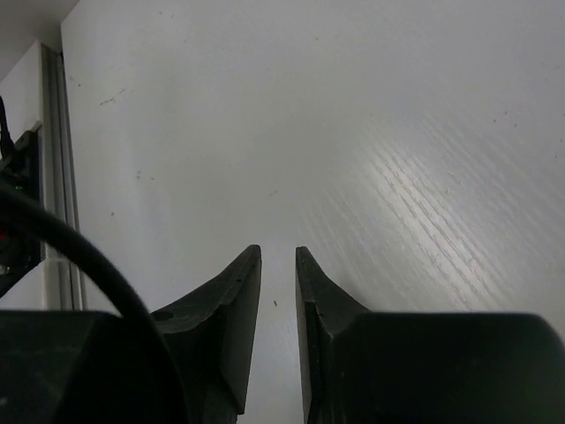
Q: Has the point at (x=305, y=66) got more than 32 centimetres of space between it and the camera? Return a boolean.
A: false
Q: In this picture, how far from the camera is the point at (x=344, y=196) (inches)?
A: about 7.4 inches
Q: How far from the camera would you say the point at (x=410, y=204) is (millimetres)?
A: about 169 millimetres
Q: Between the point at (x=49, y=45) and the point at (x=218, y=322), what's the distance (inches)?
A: about 25.1 inches
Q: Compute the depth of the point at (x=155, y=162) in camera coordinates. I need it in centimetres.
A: about 28.6 centimetres
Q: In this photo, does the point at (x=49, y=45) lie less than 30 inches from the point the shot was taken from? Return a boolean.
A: true
